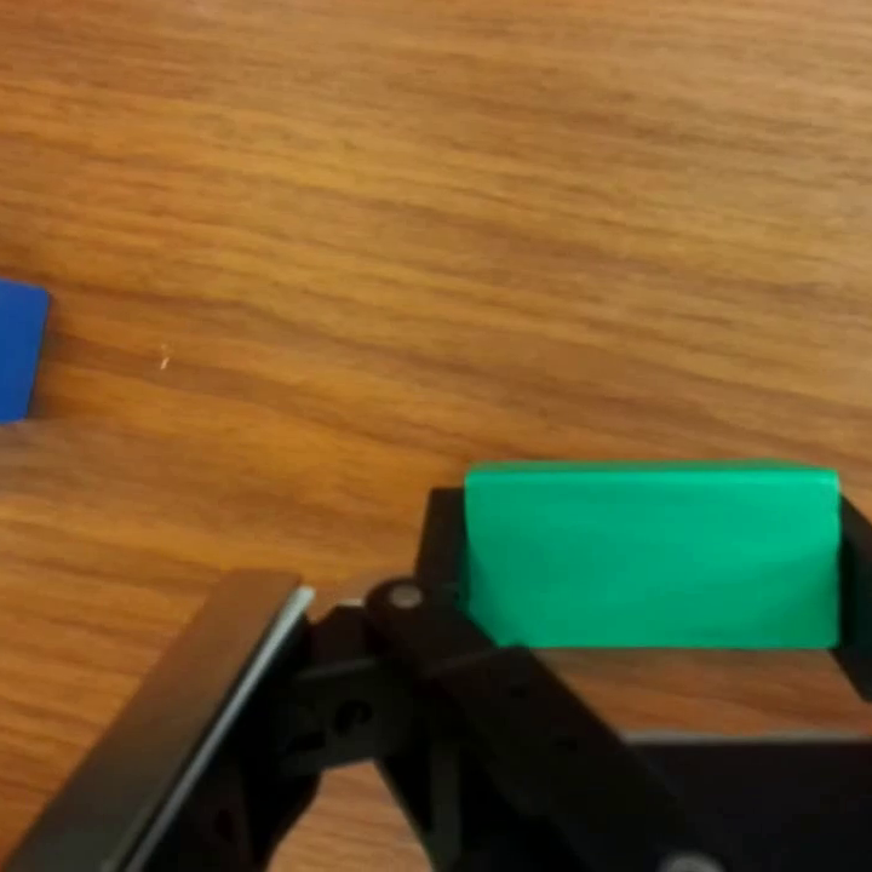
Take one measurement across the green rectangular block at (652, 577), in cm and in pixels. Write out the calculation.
Actual size ~ 3.2 cm
Opposite edges: (652, 648), (653, 461)
Size in the image = sqrt((653 - 652)**2 + (648 - 461)**2) = 187 px
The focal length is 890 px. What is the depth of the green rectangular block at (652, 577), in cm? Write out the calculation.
Distance from the camera = focal length * actual size / size in the image = 890 * 3.2 / 187 = 15.2 cm
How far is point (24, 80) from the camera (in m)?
0.193
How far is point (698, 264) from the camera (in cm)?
17.7
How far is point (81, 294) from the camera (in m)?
0.194
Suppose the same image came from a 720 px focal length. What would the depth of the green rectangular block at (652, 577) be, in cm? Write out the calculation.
Distance from the camera = focal length * actual size / size in the image = 720 * 3.2 / 187 = 12.3 cm
